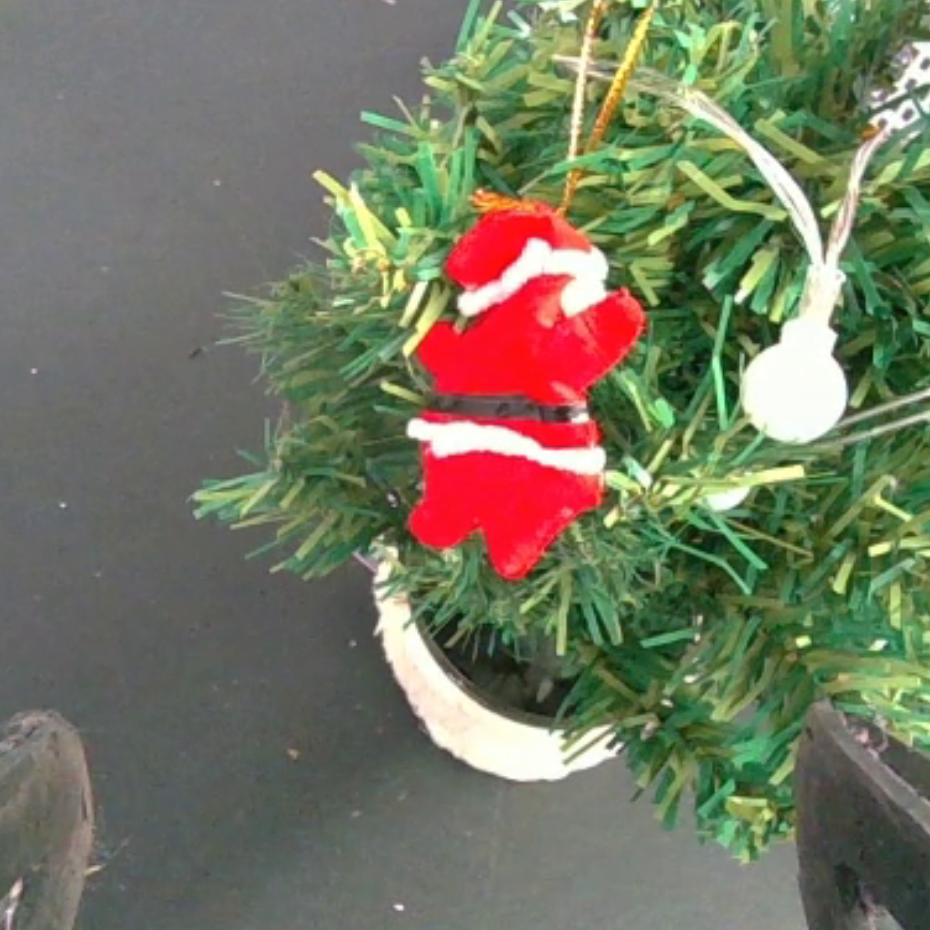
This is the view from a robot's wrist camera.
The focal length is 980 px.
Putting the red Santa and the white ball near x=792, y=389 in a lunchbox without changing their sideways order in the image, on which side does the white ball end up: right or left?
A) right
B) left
A
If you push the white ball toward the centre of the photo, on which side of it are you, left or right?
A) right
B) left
A
